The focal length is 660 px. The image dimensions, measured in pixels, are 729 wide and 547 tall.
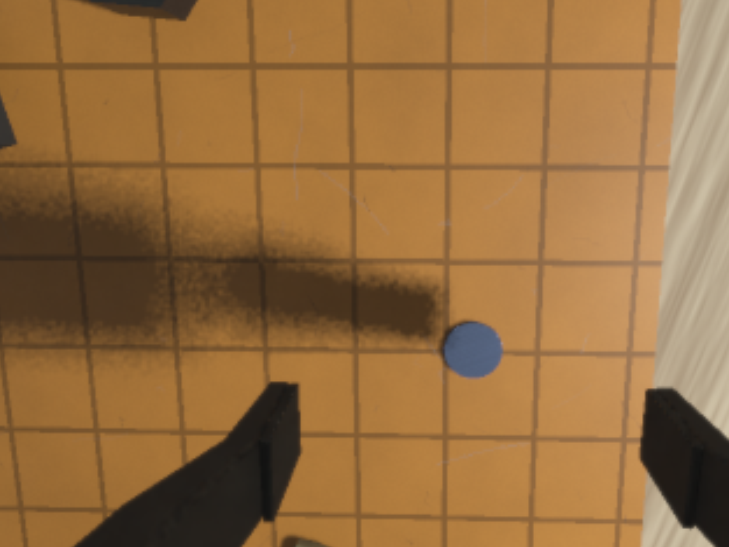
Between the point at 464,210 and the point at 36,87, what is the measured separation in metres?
0.131

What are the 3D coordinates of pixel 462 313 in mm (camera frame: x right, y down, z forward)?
(30, 12, 202)

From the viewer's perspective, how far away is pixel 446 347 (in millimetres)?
202

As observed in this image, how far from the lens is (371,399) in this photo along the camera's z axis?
0.690 ft

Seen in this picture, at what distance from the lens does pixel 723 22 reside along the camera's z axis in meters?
0.180

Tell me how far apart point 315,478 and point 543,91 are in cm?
14.0

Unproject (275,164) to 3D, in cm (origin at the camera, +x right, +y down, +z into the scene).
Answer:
(-2.6, -3.2, 20.1)

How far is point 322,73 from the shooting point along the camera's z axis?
0.195m

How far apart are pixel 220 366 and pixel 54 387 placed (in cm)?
5.5

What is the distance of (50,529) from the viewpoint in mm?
233

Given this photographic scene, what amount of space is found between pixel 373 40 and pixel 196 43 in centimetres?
5.1

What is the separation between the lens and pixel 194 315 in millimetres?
213

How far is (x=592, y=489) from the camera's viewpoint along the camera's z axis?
0.206 metres

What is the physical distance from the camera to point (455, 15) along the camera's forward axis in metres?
0.187
